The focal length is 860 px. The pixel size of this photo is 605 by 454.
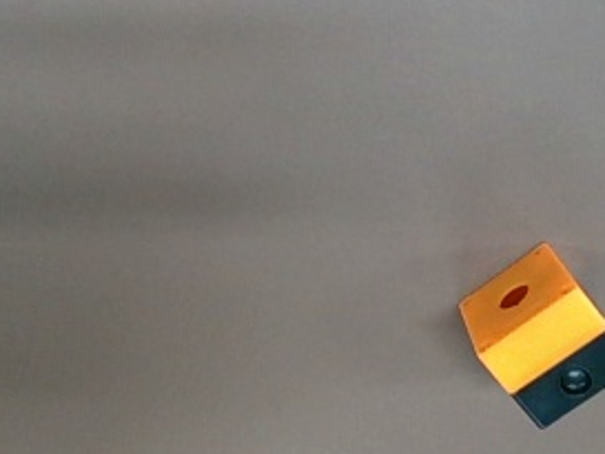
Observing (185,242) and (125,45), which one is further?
(185,242)

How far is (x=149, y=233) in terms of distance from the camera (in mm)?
564

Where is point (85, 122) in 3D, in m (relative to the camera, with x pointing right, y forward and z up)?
(-0.138, 0.538, 0.066)

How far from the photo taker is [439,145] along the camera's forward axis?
1.772 ft

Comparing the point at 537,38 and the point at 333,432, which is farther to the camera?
the point at 333,432

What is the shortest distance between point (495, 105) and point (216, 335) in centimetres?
24.0

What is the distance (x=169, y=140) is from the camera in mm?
541

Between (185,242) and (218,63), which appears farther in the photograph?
(185,242)

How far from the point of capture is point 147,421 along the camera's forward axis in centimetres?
61.4

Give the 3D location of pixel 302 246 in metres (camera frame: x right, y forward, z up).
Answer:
(0.000, 0.565, -0.012)

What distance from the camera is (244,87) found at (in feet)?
1.736

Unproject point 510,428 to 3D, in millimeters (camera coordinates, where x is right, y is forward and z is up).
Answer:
(145, 610, -139)

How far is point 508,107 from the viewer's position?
531mm

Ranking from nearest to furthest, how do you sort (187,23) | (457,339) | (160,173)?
1. (187,23)
2. (160,173)
3. (457,339)

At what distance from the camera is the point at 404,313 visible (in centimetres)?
58.1

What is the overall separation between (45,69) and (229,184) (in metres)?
0.136

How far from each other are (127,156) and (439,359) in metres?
0.250

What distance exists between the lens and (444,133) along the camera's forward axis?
53.8 cm

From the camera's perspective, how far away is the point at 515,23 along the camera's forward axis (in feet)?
1.682

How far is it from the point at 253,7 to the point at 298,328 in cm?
21.6

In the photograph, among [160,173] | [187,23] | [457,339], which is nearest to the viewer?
[187,23]

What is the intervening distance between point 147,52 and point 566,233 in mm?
291

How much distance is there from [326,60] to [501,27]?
10.7 centimetres
